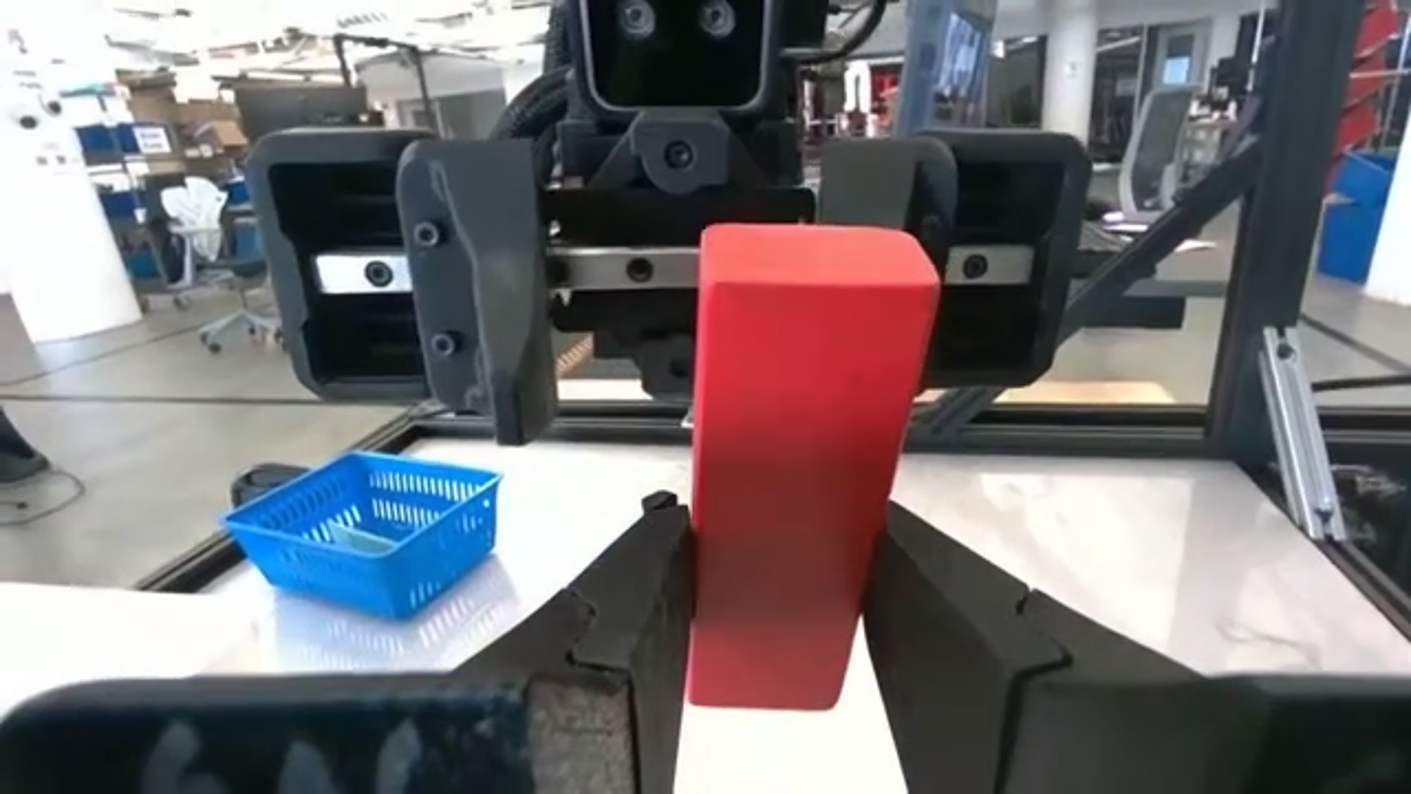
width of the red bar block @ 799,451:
2.7 centimeters
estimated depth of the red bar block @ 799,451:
9.3 centimeters
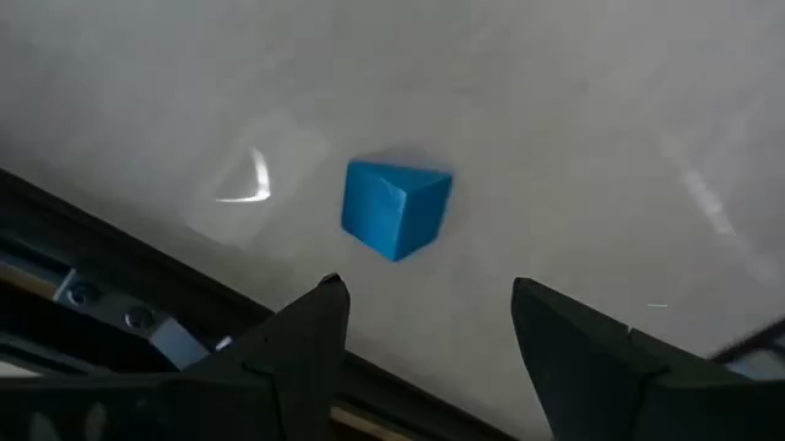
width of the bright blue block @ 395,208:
4.2 centimeters
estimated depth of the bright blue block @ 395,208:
15.3 centimeters
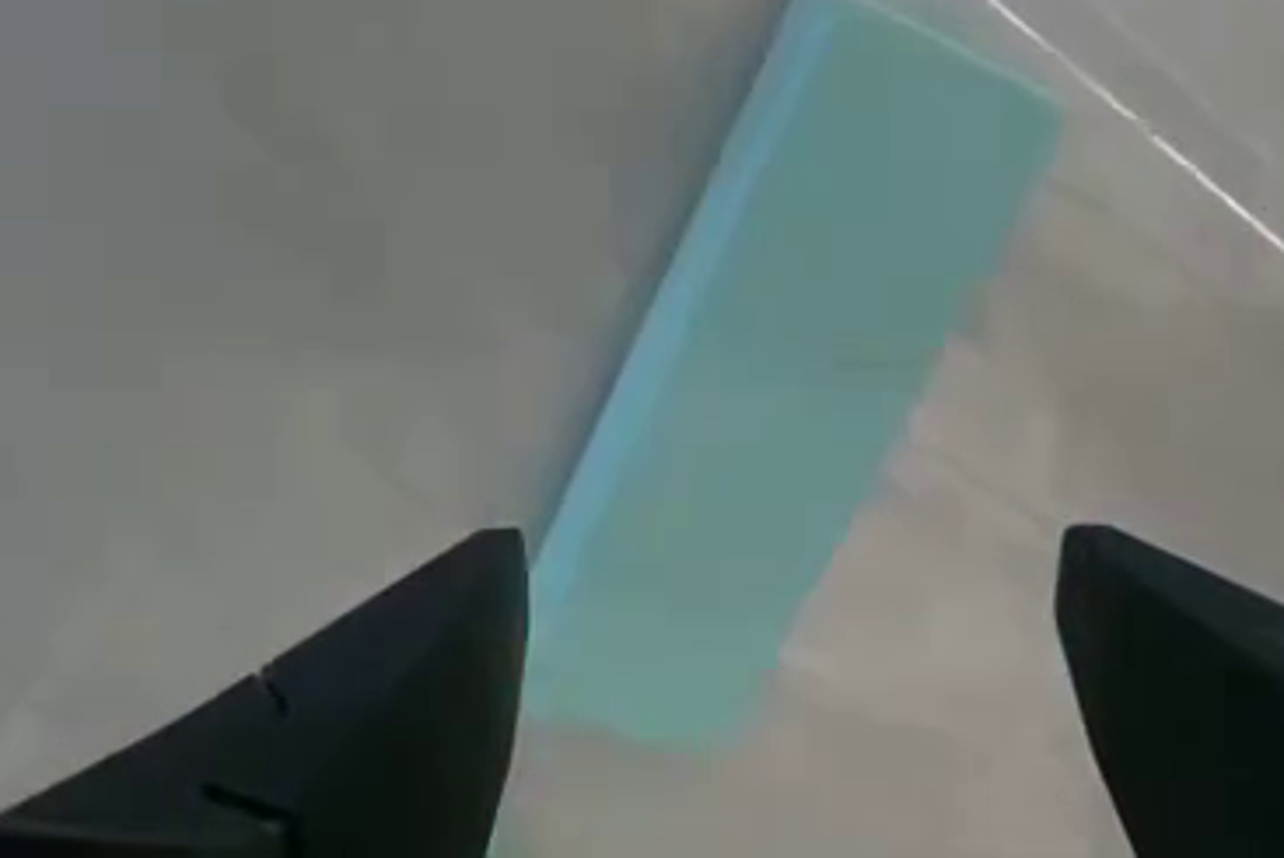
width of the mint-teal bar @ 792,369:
3.7 centimeters
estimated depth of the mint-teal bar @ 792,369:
14.5 centimeters
